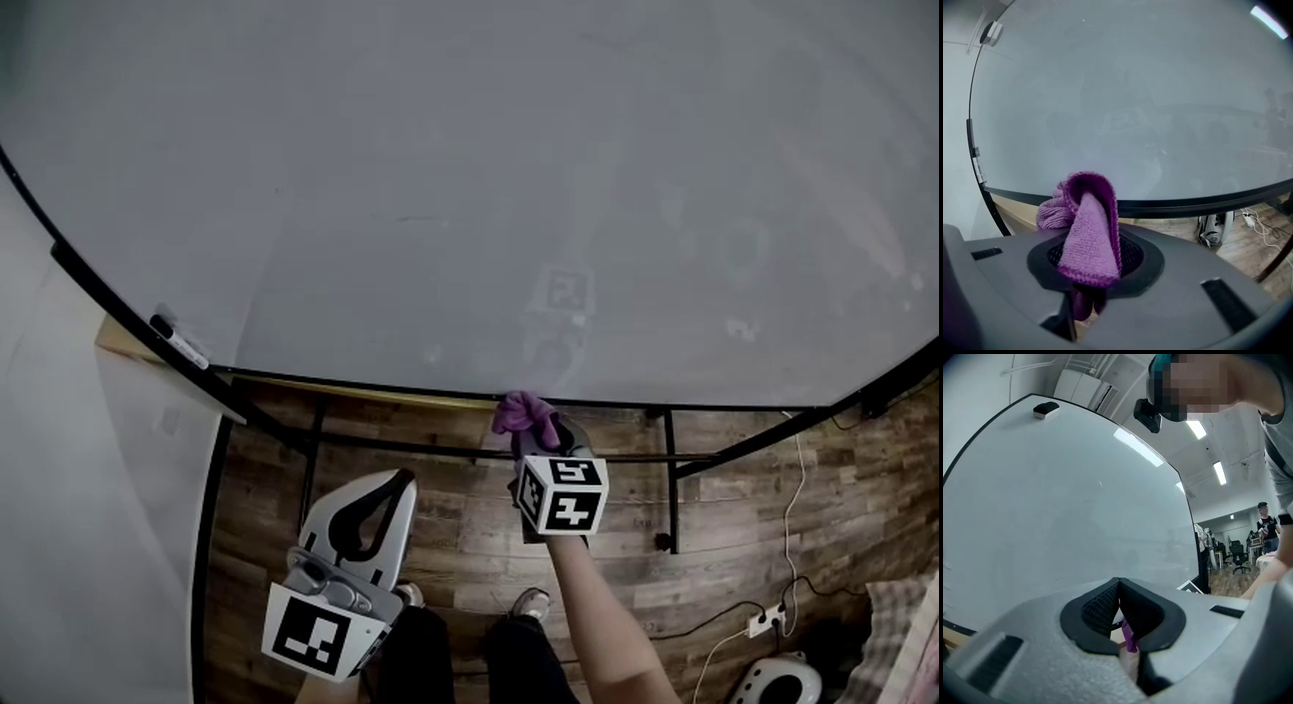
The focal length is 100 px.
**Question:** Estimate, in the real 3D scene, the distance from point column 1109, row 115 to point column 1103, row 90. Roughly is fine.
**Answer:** 5 cm

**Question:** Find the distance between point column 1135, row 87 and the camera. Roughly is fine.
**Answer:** 15 cm

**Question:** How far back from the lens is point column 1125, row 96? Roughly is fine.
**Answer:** 15 cm

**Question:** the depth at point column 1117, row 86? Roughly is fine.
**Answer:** 15 cm

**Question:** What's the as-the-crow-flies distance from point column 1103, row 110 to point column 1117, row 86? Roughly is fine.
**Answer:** 5 cm

